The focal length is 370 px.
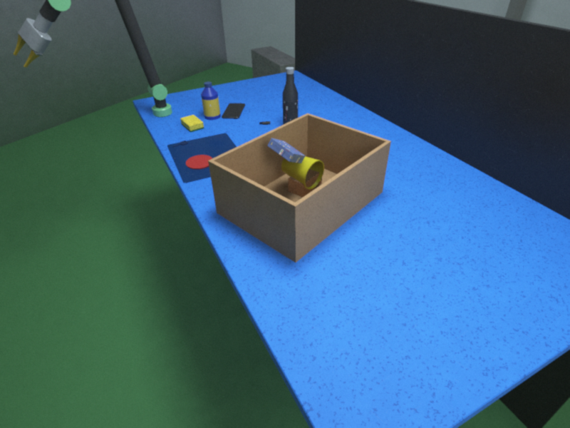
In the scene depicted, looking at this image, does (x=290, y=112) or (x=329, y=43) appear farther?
(x=329, y=43)

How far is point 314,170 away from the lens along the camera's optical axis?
114.5 cm

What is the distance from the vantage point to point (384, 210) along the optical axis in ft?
3.494

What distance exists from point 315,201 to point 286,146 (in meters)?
0.259

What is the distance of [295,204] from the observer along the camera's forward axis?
81.0cm

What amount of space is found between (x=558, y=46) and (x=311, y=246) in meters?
0.777

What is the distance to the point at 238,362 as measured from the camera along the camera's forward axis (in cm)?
160.0

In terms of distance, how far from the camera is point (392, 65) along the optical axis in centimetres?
143.1

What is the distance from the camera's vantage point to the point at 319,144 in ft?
3.973

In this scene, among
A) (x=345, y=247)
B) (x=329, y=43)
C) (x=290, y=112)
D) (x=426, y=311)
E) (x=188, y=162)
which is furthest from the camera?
(x=329, y=43)

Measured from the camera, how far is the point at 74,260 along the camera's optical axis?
210.7 centimetres

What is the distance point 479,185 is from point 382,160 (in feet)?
1.153

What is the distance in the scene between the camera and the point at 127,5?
1348mm

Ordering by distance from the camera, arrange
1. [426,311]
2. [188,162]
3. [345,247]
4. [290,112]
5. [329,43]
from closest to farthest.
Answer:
1. [426,311]
2. [345,247]
3. [188,162]
4. [290,112]
5. [329,43]

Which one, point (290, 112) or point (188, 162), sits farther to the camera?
point (290, 112)

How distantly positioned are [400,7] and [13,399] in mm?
2088

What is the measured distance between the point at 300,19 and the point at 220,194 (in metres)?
1.318

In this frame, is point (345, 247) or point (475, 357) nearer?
point (475, 357)

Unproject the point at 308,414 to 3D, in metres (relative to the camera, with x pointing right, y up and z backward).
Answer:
(0.040, -0.335, -0.628)

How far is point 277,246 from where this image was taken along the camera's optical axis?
3.051 feet

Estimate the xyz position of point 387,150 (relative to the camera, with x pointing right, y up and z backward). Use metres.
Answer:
(0.286, 0.177, -1.043)

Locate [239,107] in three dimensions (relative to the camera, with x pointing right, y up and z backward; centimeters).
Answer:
(-20.1, 47.3, -166.6)

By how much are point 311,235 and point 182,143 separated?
0.740 metres
